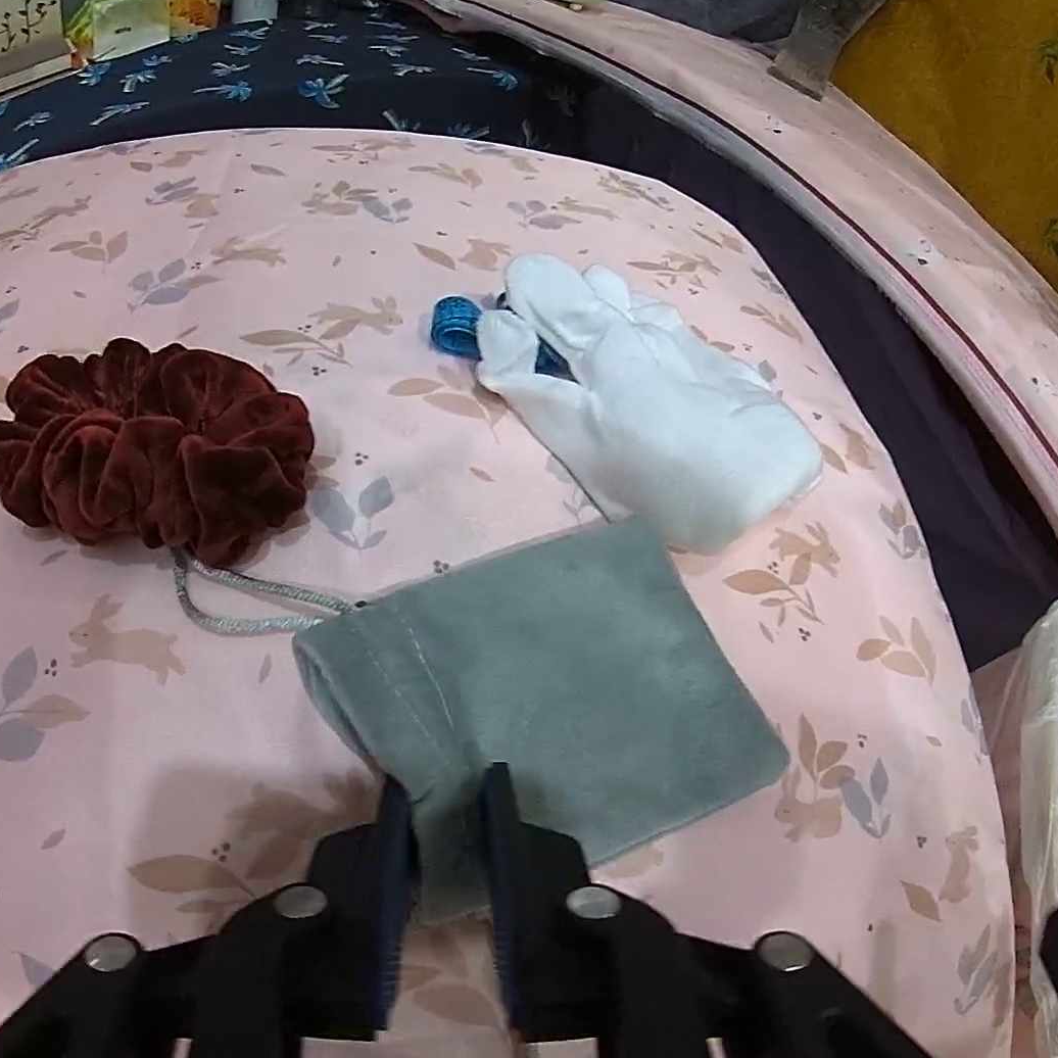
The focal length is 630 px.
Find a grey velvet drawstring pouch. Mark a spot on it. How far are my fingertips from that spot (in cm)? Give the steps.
Where the fingertips would meet: pixel (445, 781), depth: about 13.1 cm
Grey velvet drawstring pouch: pixel (572, 662), depth: about 14.3 cm
Forward = object depth - fingertip depth = 14.3 - 13.1 = 1.2 cm
Right of the fingertips: about 2.9 cm
Down from the fingertips: about -2.4 cm
Total distance = sqrt(forward^2 + right^2 + down^2) = sqrt(1.2^2 + 2.9^2 + (-2.4)^2) = 4.0 cm
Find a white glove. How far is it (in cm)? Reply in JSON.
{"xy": [668, 427], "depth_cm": 15.2}
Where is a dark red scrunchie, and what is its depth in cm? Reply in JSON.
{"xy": [175, 445], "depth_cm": 12.4}
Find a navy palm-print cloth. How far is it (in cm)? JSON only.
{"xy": [526, 109], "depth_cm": 48.9}
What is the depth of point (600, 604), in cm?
14.9
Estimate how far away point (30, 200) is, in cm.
20.6
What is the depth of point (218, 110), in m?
0.352
